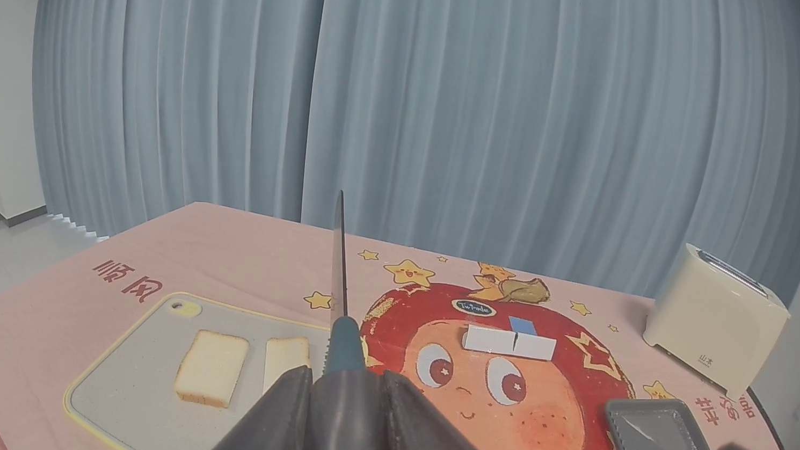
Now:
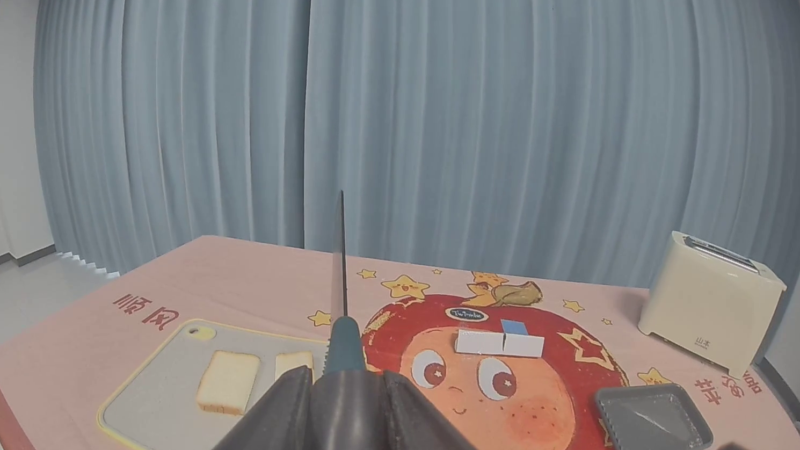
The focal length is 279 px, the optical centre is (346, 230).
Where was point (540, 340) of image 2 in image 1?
[550, 342]
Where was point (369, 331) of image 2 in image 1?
[371, 318]
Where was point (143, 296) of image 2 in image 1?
[126, 263]
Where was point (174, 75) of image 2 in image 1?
[178, 35]
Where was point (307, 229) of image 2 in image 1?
[306, 203]
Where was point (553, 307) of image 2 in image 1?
[561, 308]
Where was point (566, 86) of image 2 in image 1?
[587, 83]
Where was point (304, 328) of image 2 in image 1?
[299, 310]
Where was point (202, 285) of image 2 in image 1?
[190, 255]
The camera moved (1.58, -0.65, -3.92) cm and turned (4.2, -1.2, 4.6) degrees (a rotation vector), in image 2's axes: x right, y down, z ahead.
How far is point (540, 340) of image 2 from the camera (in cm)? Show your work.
Same point in image 1: (550, 342)
Lens distortion: too large to triangulate
Depth: about 29.9 cm
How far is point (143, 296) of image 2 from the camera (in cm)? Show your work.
Same point in image 1: (126, 263)
Lens distortion: too large to triangulate
Depth: about 41.0 cm
